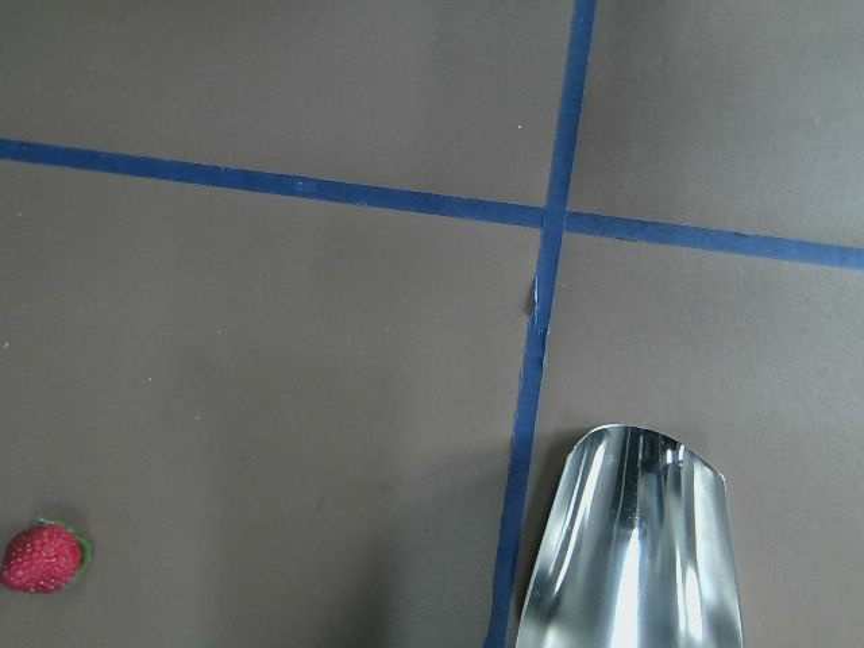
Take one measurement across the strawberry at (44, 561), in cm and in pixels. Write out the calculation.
True size ≈ 3.3 cm
Opposite edges: (34, 593), (57, 524)
Size in pixels = sqrt((57 - 34)^2 + (593 - 524)^2) = 73 px
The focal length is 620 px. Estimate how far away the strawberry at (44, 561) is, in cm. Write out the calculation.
Depth = focal length * true size / size in pixels = 620 * 3.3 / 73 = 28.0 cm
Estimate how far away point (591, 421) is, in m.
0.299
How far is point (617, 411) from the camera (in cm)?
29.8
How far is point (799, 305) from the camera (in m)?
0.295
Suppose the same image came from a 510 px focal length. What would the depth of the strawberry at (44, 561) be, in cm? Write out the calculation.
Depth = focal length * true size / size in pixels = 510 * 3.3 / 73 = 23.1 cm
